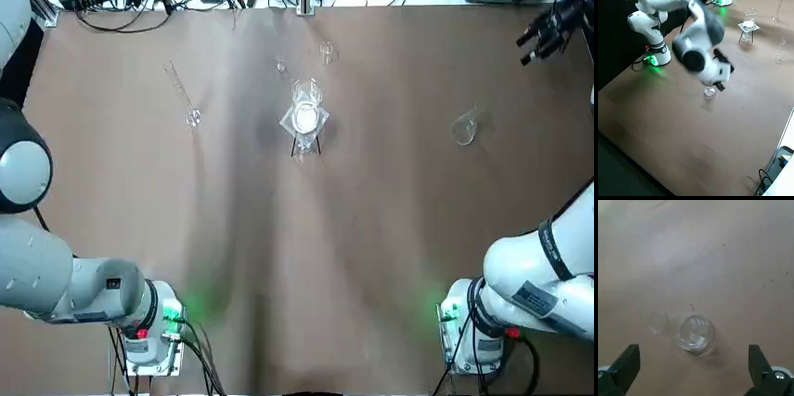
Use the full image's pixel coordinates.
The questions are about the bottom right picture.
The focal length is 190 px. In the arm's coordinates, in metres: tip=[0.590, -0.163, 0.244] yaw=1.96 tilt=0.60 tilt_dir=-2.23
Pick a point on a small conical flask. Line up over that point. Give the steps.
Small conical flask: pixel (696, 334)
Spot straight below the gripper: (742, 353)
Gap right in the image ≈ -0.093 m
Gap up in the image ≈ 0.039 m
Image right, in the arm's axes = (cos(yaw), sin(yaw)) = (cos(1.96), sin(1.96)) = (-0.379, 0.925)
Image up, in the arm's axes = (-sin(yaw), cos(yaw)) = (-0.925, -0.379)
Move = gap right · image right + gap up · image up = -0.093 · (-0.379, 0.925) + 0.039 · (-0.925, -0.379) = (-0.001, -0.101) m
New position = tip + move = (0.590, -0.163) + (-0.001, -0.101) = (0.589, -0.264) m
Length of the move = √((-0.001)² + (-0.101)²) = 0.101 m
Lined up before the move (within 0.02 m)? 0.101 ≥ 0.02, so no
